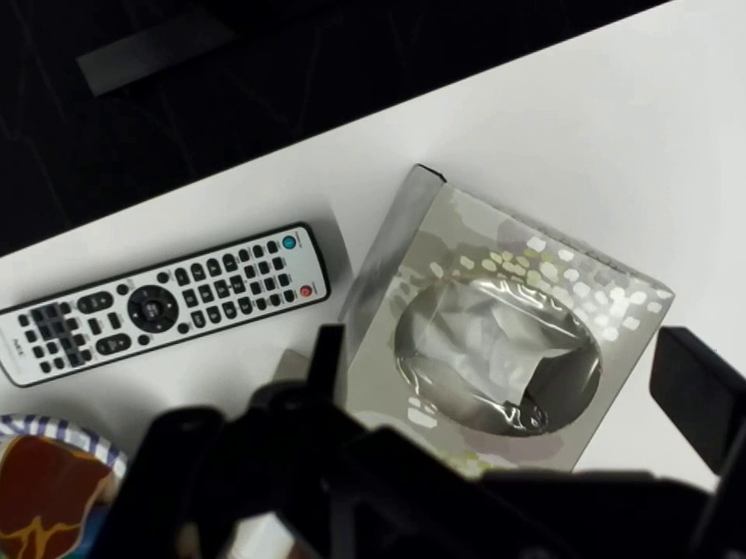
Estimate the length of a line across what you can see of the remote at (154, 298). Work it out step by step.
True span ≈ 4.6 cm
Opposite edges: (146, 268), (168, 345)
Apparent span = √((168 − 146)² + (345 − 268)²) = 80 px
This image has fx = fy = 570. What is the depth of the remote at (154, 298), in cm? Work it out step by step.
Distance from the camera = focal length × true span / apparent span = 570 × 4.6 / 80 = 32.8 cm
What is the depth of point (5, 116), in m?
1.008
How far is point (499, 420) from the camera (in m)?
0.223
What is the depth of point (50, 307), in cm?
32.5
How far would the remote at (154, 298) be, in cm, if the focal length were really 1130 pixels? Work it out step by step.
Distance from the camera = focal length × true span / apparent span = 1130 × 4.6 / 80 = 65.0 cm
